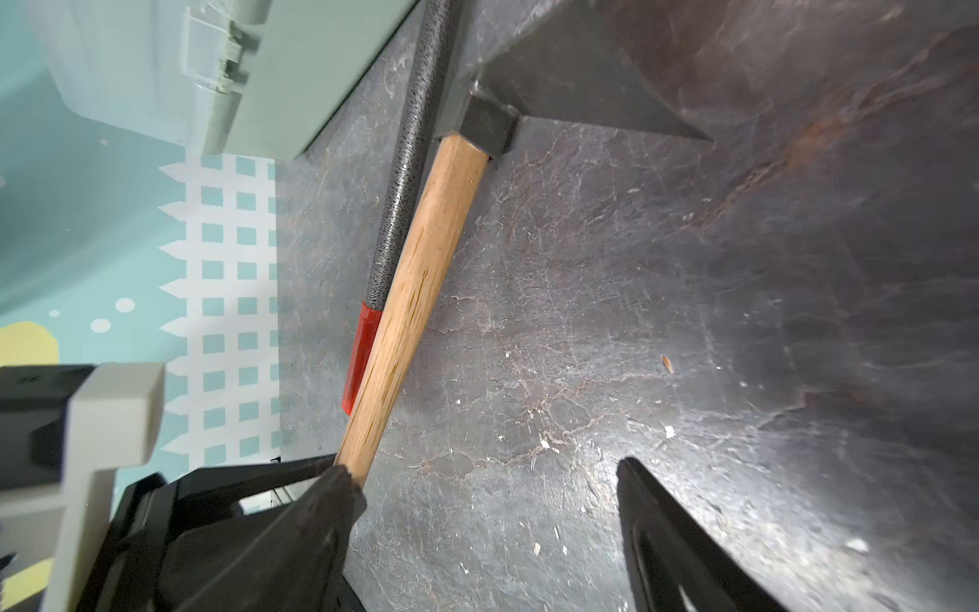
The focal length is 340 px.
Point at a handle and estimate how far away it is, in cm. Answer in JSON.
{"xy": [418, 276], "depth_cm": 17.6}
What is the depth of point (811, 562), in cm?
10.7
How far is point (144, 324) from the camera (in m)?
0.535
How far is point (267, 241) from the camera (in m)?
0.655
